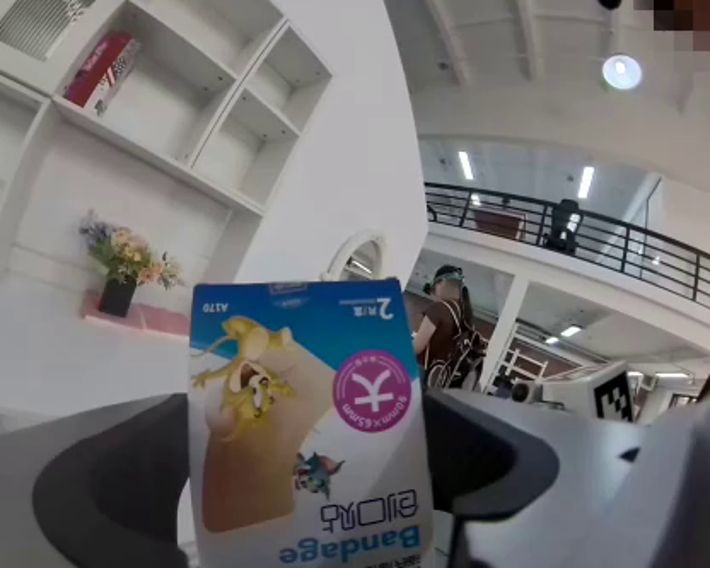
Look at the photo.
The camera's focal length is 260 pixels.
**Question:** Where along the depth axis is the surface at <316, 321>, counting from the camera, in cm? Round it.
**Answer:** 10 centimetres.

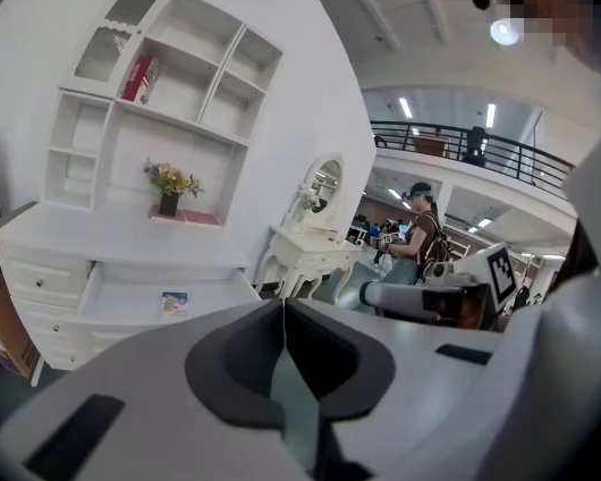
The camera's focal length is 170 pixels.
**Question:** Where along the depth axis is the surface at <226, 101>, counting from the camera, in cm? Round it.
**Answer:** 79 centimetres.

